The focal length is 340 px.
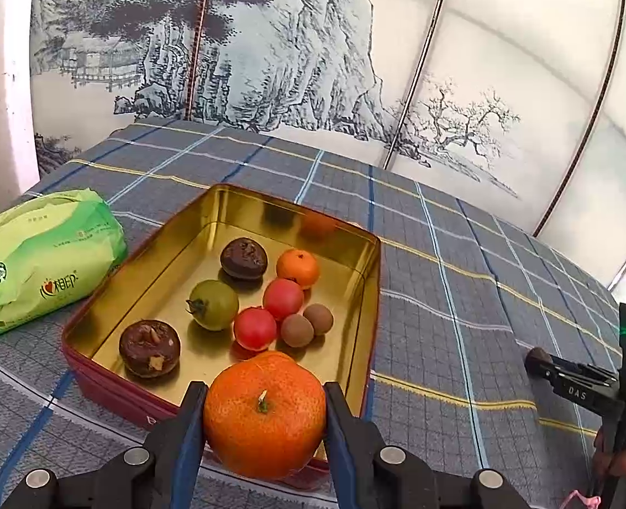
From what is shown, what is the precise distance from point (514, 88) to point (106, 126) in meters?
1.02

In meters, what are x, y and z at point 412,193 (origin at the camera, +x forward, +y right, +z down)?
(0.629, 0.191, -0.120)

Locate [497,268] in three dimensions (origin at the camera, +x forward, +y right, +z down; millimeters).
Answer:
(494, 300, 13)

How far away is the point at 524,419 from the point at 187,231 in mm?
374

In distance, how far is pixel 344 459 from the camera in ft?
0.24

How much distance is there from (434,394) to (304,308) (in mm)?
135

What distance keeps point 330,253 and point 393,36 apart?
60.0 centimetres

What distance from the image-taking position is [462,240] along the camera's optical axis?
20.95 inches

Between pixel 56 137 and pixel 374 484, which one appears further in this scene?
pixel 56 137

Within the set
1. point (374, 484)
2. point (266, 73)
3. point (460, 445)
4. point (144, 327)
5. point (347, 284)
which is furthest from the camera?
point (266, 73)

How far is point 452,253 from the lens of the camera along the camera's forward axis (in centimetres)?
47.5

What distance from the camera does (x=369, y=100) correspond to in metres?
0.73

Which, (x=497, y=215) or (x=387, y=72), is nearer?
(x=387, y=72)

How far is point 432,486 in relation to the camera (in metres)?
0.06

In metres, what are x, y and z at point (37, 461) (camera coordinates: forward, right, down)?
(0.118, -0.155, 0.114)

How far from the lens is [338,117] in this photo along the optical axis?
756mm

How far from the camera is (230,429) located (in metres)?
0.09

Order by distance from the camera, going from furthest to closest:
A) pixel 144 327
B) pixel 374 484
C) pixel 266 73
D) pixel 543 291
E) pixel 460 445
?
pixel 266 73, pixel 543 291, pixel 460 445, pixel 144 327, pixel 374 484

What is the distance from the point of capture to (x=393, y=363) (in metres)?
0.27

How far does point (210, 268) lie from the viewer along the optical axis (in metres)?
0.30

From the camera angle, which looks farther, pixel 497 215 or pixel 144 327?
pixel 497 215

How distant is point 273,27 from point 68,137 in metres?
0.61

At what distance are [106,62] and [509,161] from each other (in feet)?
3.35
